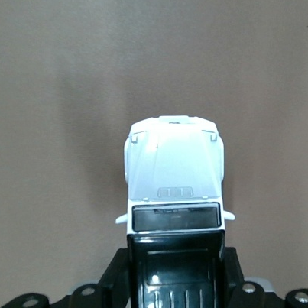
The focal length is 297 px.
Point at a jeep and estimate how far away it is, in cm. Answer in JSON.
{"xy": [173, 171], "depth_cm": 13.6}
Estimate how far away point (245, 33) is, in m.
0.179
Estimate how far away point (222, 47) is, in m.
0.178
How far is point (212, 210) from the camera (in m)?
0.135
